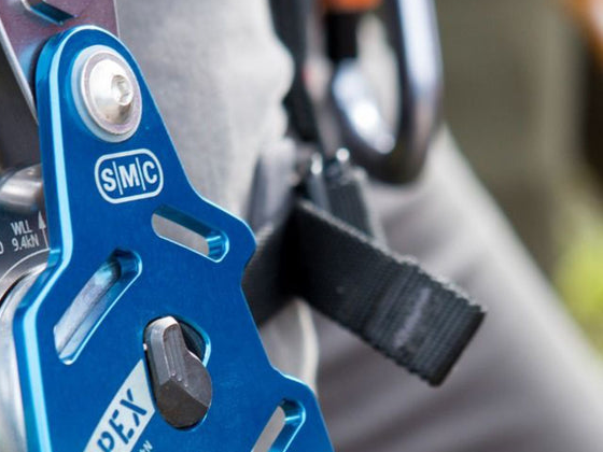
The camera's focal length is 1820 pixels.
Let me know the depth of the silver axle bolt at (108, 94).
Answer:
40.1 centimetres
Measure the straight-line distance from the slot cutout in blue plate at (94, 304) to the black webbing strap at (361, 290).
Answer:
13.3 centimetres
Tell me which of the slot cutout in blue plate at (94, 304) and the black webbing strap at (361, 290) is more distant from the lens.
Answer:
The black webbing strap
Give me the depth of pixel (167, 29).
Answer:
49.0 centimetres
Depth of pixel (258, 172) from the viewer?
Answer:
52.2 centimetres
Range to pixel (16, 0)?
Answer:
39.6 centimetres
